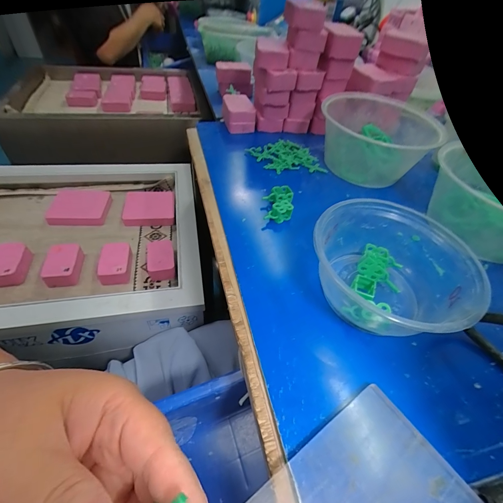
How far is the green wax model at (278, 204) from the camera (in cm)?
33.3
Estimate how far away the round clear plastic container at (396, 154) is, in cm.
41.0
